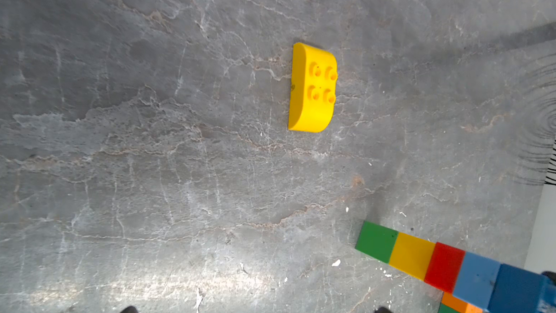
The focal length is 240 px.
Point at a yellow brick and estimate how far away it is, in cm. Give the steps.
Pixel: (412, 252)
Endpoints: (405, 272), (417, 238)
Span in pixels = √((417 − 405)² + (272 − 238)²) = 36 px
Physical span ≈ 3.1 cm
Depth = focal length × physical span / span in pixels = 240 × 3.1 / 36 = 20.7 cm
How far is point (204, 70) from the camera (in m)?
0.163
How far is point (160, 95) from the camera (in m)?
0.152
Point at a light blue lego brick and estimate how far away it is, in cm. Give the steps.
Pixel: (477, 277)
Endpoints: (469, 303), (483, 257)
Span in pixels = √((483 − 469)² + (303 − 257)²) = 48 px
Physical span ≈ 3.2 cm
Depth = focal length × physical span / span in pixels = 240 × 3.2 / 48 = 16.0 cm
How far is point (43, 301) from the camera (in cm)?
13.6
